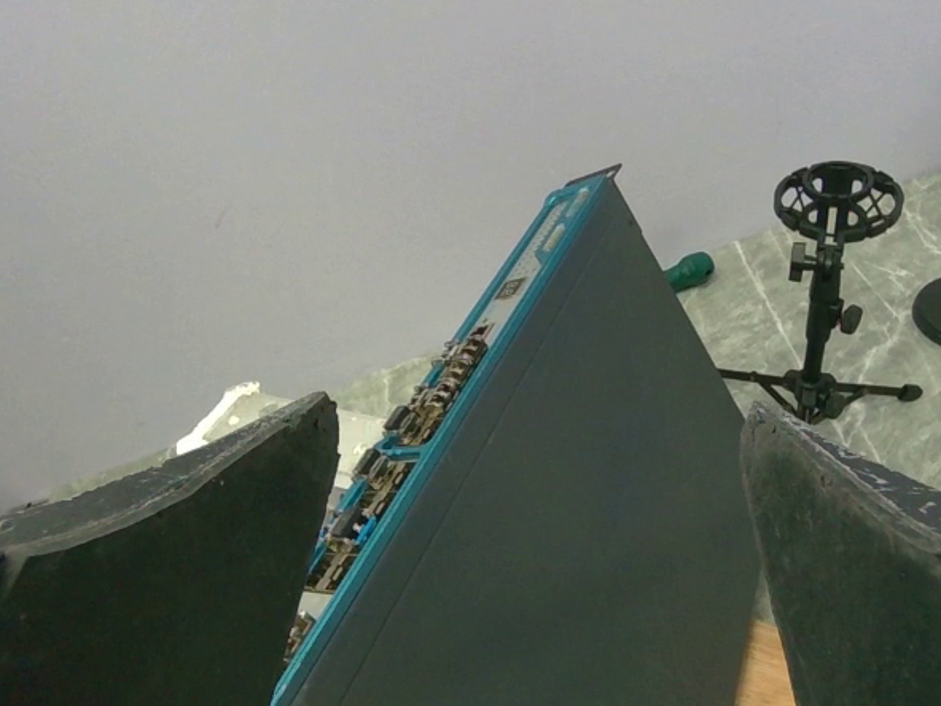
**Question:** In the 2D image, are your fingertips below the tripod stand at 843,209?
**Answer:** yes

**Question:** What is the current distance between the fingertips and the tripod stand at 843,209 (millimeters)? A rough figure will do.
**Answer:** 443mm

